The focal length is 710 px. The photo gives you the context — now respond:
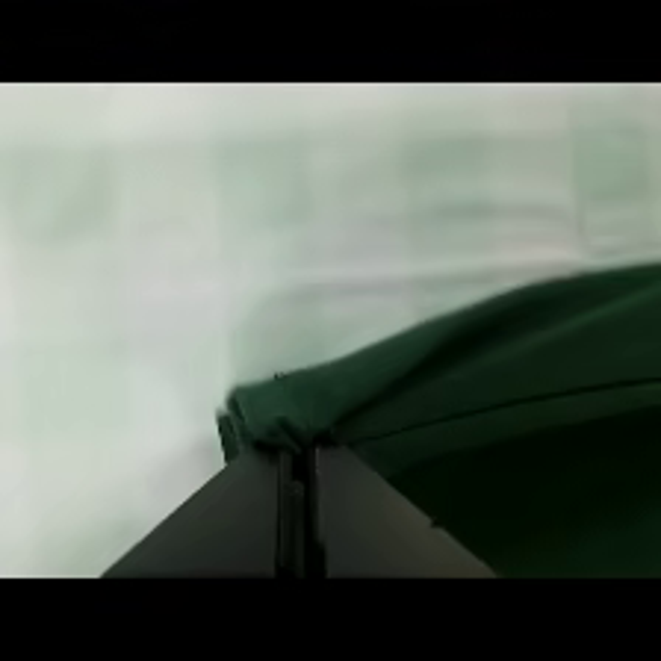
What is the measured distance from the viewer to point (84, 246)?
272mm

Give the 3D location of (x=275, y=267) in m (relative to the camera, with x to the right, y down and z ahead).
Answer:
(-0.013, -0.030, 0.285)

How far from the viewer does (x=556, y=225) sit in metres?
0.308

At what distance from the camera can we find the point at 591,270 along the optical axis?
1.017 feet

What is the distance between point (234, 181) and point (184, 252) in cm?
3.5

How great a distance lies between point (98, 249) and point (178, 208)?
3.5 centimetres

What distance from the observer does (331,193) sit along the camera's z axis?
29.2 cm

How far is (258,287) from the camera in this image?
0.283m

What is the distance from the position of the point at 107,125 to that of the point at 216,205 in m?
0.052

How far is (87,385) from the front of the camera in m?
0.270

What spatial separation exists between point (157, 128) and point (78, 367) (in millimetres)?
99

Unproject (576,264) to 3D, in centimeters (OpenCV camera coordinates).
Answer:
(11.7, -3.4, 30.9)

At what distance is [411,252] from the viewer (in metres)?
0.296

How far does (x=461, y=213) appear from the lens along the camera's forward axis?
11.85 inches

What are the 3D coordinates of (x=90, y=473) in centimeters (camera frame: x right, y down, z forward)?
(-8.3, 5.0, 26.9)

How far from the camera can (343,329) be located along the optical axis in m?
0.289

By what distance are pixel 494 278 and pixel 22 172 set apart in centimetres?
19.5

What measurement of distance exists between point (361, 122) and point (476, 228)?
0.066 metres
